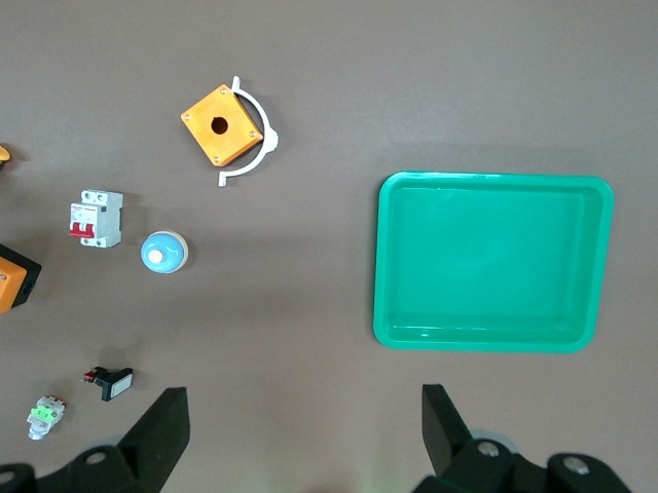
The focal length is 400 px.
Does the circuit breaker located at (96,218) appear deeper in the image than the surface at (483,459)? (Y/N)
Y.
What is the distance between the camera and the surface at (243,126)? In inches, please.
20.0in.
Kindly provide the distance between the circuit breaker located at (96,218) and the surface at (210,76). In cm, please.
25.0cm.
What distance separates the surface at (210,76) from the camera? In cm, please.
55.7cm.
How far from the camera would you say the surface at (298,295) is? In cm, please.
61.4cm.
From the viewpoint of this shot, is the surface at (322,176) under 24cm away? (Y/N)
N.
